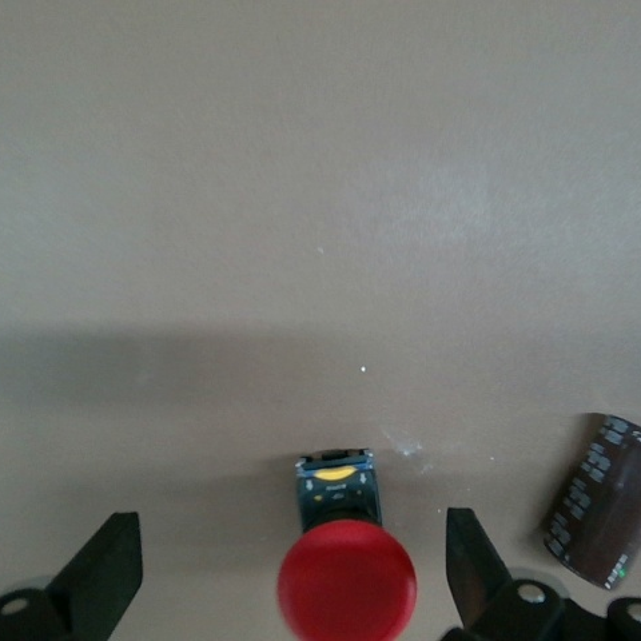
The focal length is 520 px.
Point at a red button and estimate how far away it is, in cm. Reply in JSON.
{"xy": [346, 586], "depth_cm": 13.7}
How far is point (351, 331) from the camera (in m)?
0.208
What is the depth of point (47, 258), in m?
0.203
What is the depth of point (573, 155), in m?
0.206
